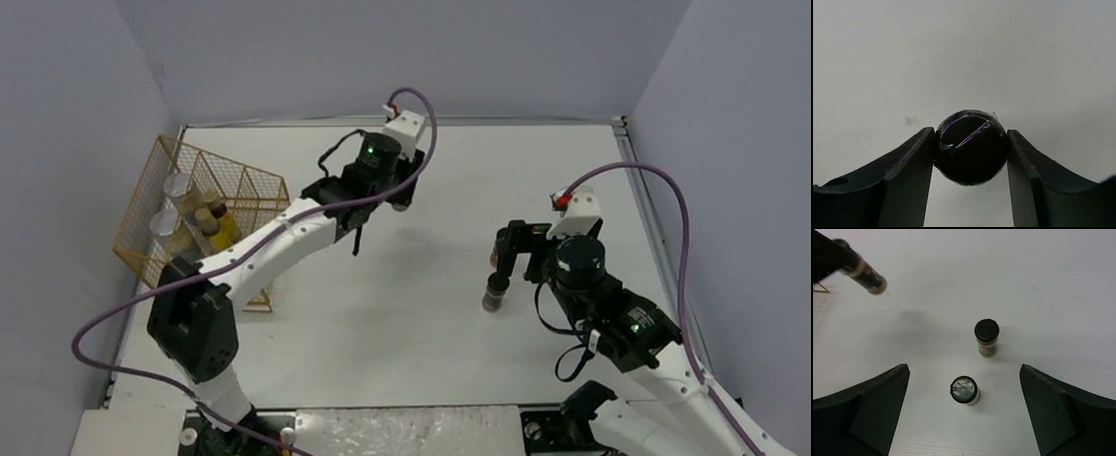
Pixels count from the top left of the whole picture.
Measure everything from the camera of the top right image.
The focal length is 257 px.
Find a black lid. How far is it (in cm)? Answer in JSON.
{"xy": [970, 149], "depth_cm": 13.6}
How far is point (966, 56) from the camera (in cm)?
36.6
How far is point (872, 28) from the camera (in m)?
0.380
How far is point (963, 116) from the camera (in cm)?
13.8
